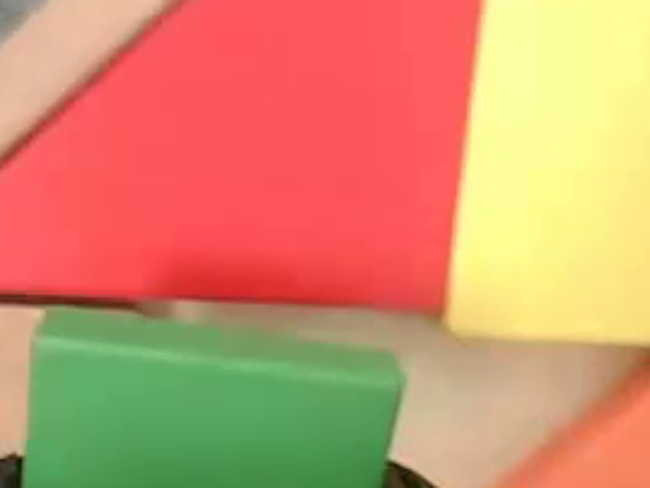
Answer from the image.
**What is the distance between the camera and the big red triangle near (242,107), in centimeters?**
14.0 centimeters

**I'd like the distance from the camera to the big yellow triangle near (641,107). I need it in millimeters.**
148 millimeters

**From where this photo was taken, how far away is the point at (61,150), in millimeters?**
138 millimeters

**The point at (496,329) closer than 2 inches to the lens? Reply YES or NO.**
NO

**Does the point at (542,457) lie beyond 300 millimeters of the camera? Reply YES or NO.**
NO

